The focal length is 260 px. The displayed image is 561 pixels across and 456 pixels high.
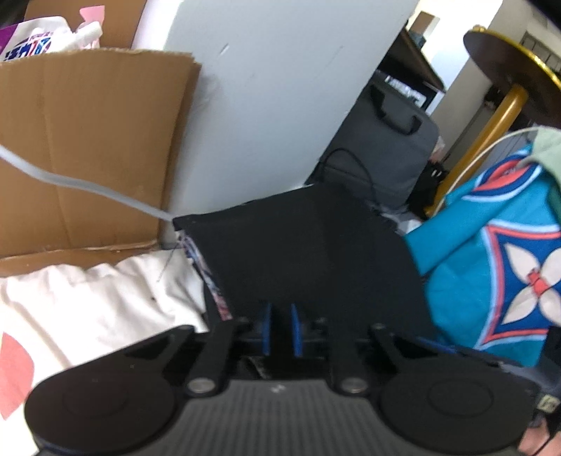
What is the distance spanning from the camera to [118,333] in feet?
0.610

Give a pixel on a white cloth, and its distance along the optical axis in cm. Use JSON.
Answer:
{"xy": [98, 305], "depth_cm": 18.8}

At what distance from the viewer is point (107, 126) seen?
0.148 metres

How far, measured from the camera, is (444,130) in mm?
1632

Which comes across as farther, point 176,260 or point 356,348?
point 176,260

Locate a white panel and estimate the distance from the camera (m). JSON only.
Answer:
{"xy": [274, 105], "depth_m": 0.234}

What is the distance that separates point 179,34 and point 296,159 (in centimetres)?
20.9

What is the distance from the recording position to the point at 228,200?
0.995 feet

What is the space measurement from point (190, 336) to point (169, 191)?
19.9 cm

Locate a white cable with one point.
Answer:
(70, 184)

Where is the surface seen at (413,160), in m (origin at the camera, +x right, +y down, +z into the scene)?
(0.363, -0.229, 0.598)

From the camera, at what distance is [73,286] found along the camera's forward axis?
0.184 m

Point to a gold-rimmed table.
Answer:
(508, 67)

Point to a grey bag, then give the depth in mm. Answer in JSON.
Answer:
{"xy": [386, 147], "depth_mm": 554}

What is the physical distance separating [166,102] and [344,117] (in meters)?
0.222

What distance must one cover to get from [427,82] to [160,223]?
677 millimetres

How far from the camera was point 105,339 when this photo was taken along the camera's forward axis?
17.8cm

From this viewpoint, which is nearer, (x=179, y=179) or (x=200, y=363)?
(x=200, y=363)

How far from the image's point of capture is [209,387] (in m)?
0.059

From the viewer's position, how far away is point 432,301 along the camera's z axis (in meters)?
0.314

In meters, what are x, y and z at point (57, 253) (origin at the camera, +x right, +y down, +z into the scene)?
(-0.247, 0.008, 0.211)

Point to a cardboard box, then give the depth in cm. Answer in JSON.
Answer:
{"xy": [88, 151], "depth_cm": 15.3}

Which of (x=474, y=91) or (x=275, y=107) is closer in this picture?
(x=275, y=107)
